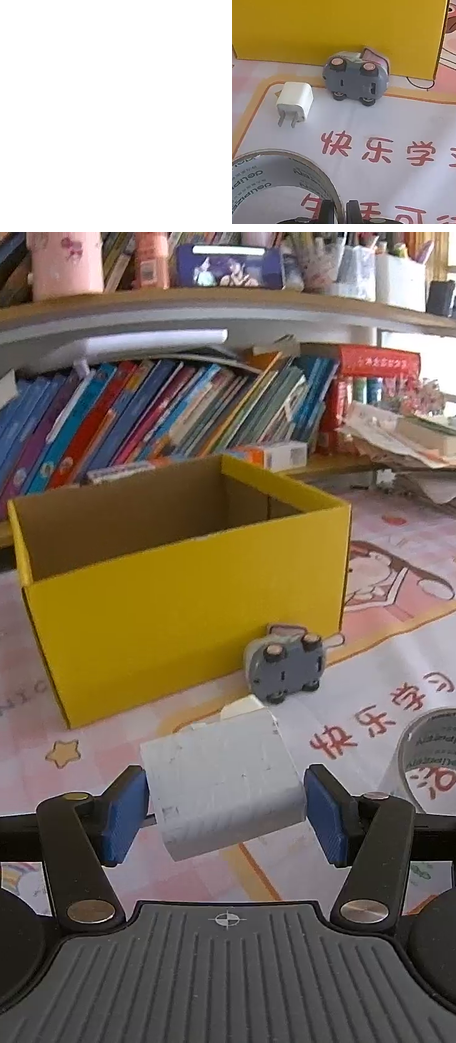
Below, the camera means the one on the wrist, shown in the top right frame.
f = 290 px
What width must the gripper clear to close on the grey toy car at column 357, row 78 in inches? About 2.4 in.
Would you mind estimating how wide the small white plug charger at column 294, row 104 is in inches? It's about 1.3 in across.
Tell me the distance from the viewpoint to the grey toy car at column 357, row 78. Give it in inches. Maybe 10.4 in.
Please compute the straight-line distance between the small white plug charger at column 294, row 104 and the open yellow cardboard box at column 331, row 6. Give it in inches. 3.8 in
